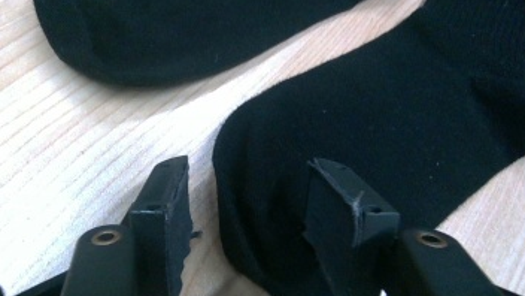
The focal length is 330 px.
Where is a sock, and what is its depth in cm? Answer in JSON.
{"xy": [413, 109], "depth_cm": 14.1}
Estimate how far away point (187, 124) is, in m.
0.125
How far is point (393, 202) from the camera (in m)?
0.122
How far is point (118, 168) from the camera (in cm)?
11.3
